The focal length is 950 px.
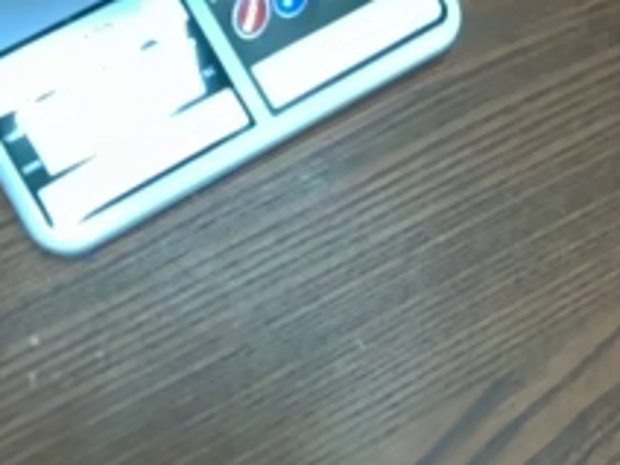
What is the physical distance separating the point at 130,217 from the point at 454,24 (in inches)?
4.70

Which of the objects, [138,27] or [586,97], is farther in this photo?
[586,97]

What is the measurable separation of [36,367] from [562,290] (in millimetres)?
164

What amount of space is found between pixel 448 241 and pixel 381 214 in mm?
23

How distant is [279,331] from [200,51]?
0.291 ft

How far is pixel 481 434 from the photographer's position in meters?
0.30

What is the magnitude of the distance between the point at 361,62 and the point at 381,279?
68 mm

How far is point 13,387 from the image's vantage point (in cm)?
28.4

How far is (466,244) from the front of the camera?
1.000 ft

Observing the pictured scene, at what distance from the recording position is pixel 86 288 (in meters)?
0.29

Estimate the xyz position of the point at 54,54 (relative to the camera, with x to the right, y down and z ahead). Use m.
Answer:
(-0.076, -0.053, 0.280)

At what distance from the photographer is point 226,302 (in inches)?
11.59

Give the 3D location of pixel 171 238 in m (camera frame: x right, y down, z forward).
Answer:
(-0.043, 0.001, 0.296)

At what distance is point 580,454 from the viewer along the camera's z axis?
0.977 feet

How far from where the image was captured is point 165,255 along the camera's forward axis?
295 millimetres

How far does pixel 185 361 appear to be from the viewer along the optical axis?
0.29 meters

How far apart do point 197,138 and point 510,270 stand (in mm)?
107

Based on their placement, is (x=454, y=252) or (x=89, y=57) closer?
(x=89, y=57)

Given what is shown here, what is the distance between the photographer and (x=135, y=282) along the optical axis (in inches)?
11.52

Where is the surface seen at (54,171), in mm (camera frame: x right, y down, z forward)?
(-74, -18, 278)
